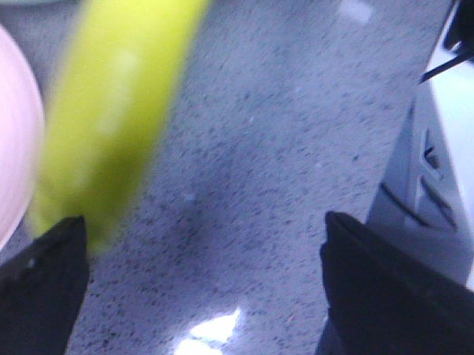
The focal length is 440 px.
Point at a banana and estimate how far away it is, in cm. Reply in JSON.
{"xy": [118, 76], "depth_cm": 12.6}
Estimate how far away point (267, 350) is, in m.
0.26
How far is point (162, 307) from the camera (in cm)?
25.4
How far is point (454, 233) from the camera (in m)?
0.53
